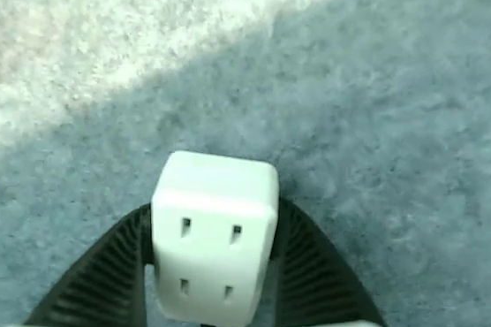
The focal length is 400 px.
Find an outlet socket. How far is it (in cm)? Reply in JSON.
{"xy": [216, 192], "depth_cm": 9.9}
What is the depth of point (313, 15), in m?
0.113
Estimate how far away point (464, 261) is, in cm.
13.8
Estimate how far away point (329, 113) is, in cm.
12.2
